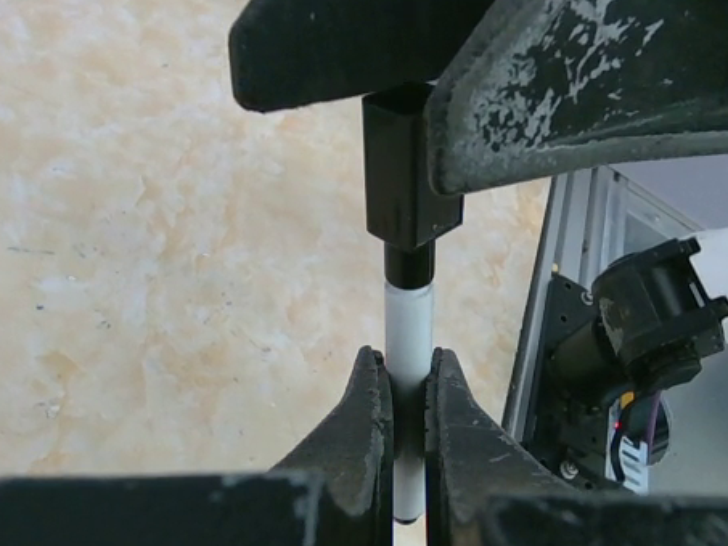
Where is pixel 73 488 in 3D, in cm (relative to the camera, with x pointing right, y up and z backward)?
(-1.6, -1.2, -3.6)

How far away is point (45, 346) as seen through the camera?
363mm

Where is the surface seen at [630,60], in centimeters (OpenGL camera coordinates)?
(3.4, 2.8, -7.9)

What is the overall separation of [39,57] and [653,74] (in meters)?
0.49

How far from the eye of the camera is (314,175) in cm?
51.8

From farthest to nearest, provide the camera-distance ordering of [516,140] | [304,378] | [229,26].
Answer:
[229,26], [304,378], [516,140]

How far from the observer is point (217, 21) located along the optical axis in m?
0.57

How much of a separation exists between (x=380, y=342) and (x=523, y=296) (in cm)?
15.8

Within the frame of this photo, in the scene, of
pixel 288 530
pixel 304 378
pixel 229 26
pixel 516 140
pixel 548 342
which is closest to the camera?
pixel 288 530

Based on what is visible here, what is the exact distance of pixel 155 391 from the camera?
1.226 feet

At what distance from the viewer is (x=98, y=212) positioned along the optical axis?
0.42 meters

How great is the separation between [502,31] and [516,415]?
43.4 cm

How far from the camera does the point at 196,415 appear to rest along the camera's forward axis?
375 mm

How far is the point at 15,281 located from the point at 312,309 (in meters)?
0.18

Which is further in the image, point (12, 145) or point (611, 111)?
point (12, 145)

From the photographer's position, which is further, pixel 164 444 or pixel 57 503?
pixel 164 444

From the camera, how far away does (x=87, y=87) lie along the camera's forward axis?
0.47 meters

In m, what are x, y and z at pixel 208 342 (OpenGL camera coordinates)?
(-0.097, -0.044, -0.403)

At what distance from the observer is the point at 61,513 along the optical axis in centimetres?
3.5

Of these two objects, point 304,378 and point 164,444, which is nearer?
point 164,444

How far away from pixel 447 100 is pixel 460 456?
4.6cm

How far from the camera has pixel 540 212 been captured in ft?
2.03

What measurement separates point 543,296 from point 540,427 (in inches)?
5.29
